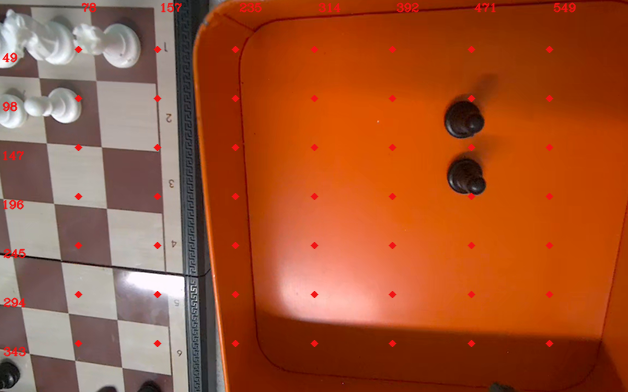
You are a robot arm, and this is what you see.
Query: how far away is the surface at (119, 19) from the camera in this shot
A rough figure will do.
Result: Maybe 17 centimetres.
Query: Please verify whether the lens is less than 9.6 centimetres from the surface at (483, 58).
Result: nope
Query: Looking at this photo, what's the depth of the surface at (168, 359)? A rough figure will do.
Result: Its depth is about 21 centimetres.
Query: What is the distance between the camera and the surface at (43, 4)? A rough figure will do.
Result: The depth is 17 centimetres.
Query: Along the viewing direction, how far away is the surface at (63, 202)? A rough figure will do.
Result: It's about 20 centimetres away.
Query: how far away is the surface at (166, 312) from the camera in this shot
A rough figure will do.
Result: Its depth is about 21 centimetres.
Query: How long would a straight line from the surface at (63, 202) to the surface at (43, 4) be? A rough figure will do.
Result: Approximately 9 centimetres.
